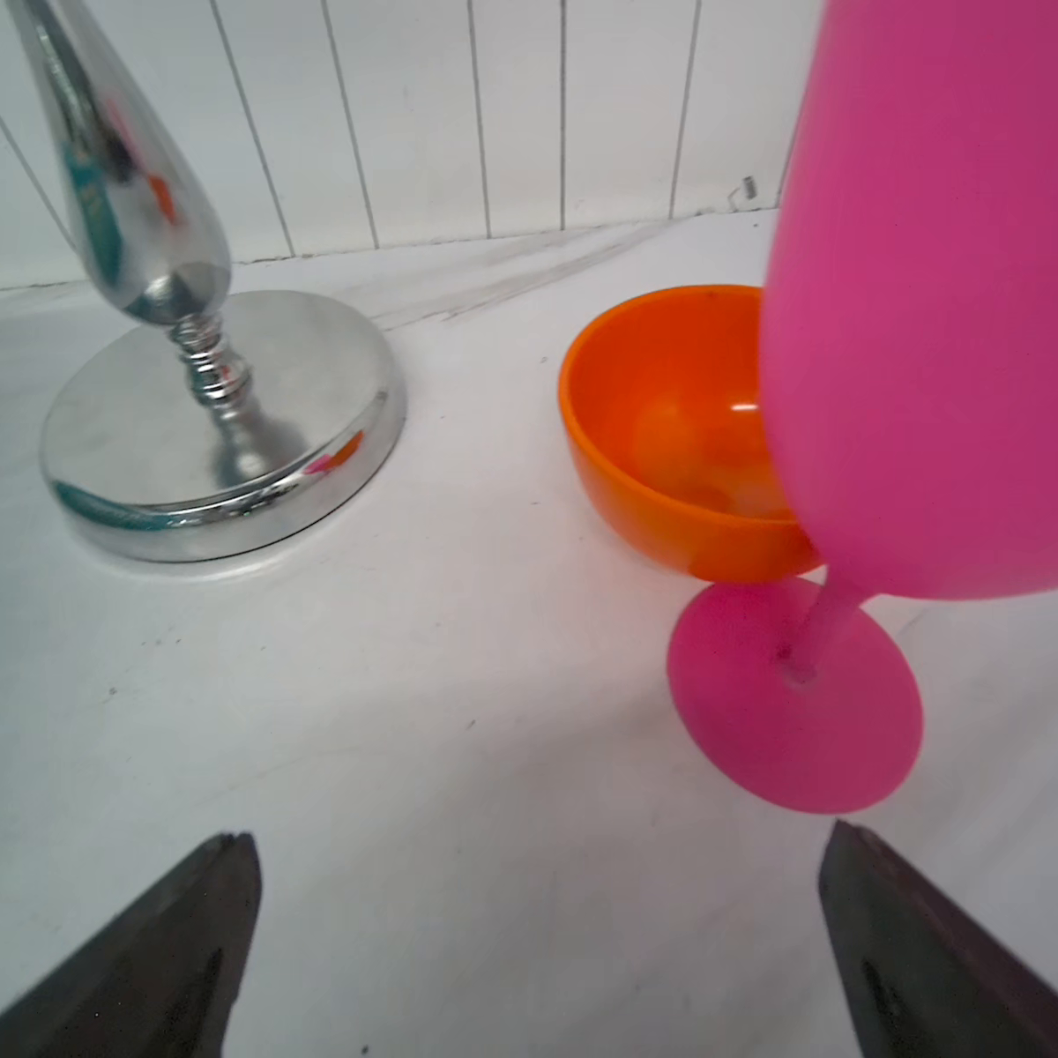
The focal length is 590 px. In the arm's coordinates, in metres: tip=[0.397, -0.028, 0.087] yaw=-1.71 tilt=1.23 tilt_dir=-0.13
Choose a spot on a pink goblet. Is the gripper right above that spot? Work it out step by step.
Pink goblet: pixel (1039, 303)
Spot straight below the gripper: (545, 961)
Gap right in the picture ≈ 0.055 m
Gap up in the picture ≈ 0.031 m
Picture right, in the arm's axes = (cos(yaw), sin(yaw)) = (cos(-1.71), sin(-1.71)) = (-0.139, -0.990)
Picture up, in the arm's axes = (-sin(yaw), cos(yaw)) = (0.990, -0.139)
Move = gap right × picture right + gap up × picture up = 0.055 × (-0.139, -0.990) + 0.031 × (0.990, -0.139) = (0.023, -0.059) m
New position = tip + move = (0.397, -0.028) + (0.023, -0.059) = (0.420, -0.087) m
Distance to move = √(0.023² + (-0.059)²) = 0.063 m
Lined up (within 0.02 m)? 0.063 ≥ 0.02, so no
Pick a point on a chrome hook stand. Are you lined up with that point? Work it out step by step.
Chrome hook stand: pixel (222, 430)
Spot straight below the gripper: (545, 961)
Gap right in the picture ≈ -0.127 m
Gap up in the picture ≈ 0.160 m
Picture right, in the arm's axes = (cos(yaw), sin(yaw)) = (cos(-1.71), sin(-1.71)) = (-0.139, -0.990)
Picture up, in the arm's axes = (-sin(yaw), cos(yaw)) = (0.990, -0.139)
Move = gap right × picture right + gap up × picture up = -0.127 × (-0.139, -0.990) + 0.160 × (0.990, -0.139) = (0.176, 0.103) m
New position = tip + move = (0.397, -0.028) + (0.176, 0.103) = (0.573, 0.075) m
Distance to move = √(0.176² + 0.103²) = 0.204 m
Lined up (within 0.02 m)? 0.204 ≥ 0.02, so no
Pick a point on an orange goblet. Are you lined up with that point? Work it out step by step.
Orange goblet: pixel (671, 439)
Spot straight below the gripper: (545, 961)
Gap right in the picture ≈ 0.050 m
Gap up in the picture ≈ 0.155 m
Picture right, in the arm's axes = (cos(yaw), sin(yaw)) = (cos(-1.71), sin(-1.71)) = (-0.139, -0.990)
Picture up, in the arm's axes = (-sin(yaw), cos(yaw)) = (0.990, -0.139)
Move = gap right × picture right + gap up × picture up = 0.050 × (-0.139, -0.990) + 0.155 × (0.990, -0.139) = (0.146, -0.071) m
New position = tip + move = (0.397, -0.028) + (0.146, -0.071) = (0.543, -0.099) m
Distance to move = √(0.146² + (-0.071)²) = 0.162 m
Lined up (within 0.02 m)? 0.162 ≥ 0.02, so no
